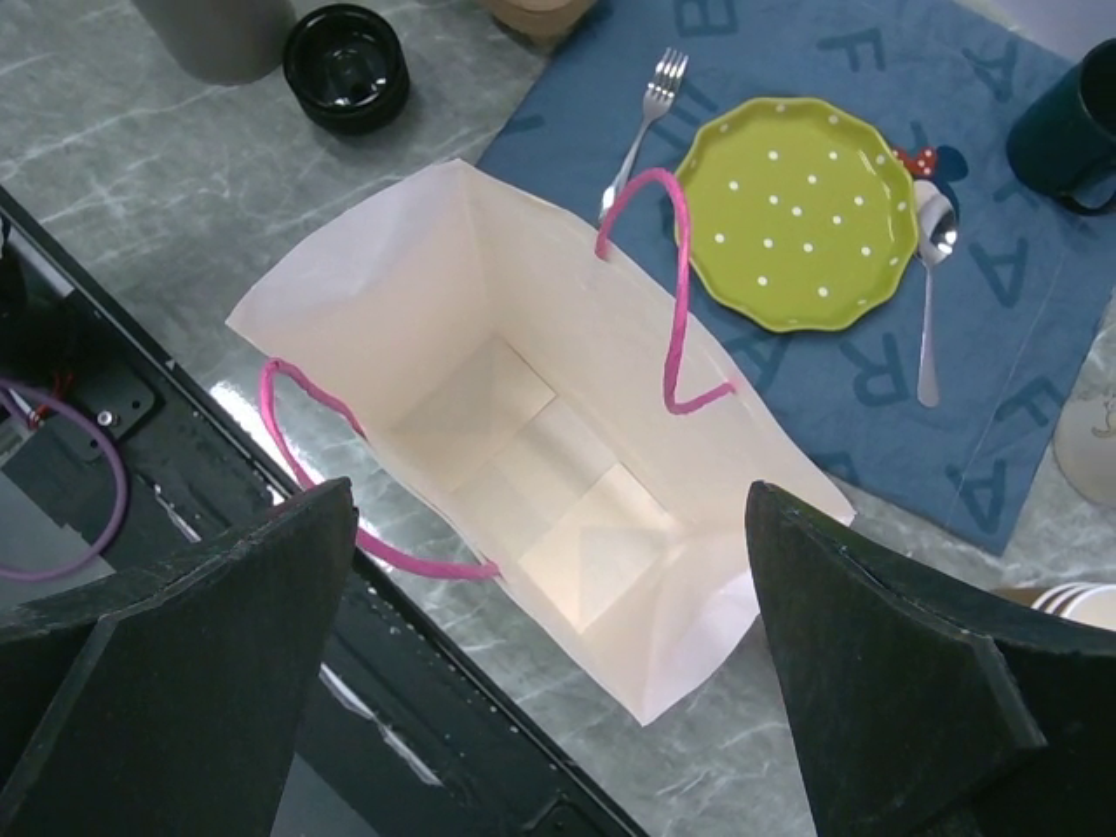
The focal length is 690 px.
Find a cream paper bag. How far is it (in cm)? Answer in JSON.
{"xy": [490, 353], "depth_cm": 53.1}
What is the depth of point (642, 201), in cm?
55.0
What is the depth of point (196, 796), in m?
0.09
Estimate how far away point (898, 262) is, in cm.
53.4
